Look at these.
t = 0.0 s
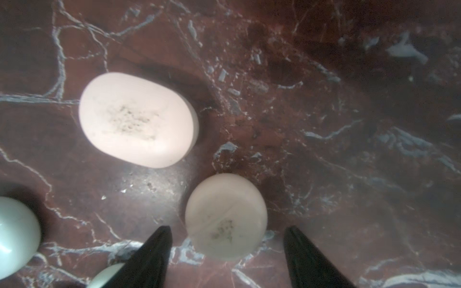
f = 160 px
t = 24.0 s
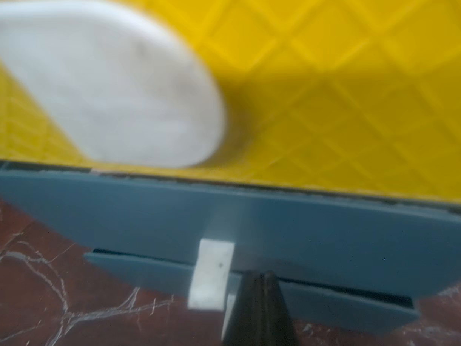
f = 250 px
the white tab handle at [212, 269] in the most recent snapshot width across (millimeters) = 13
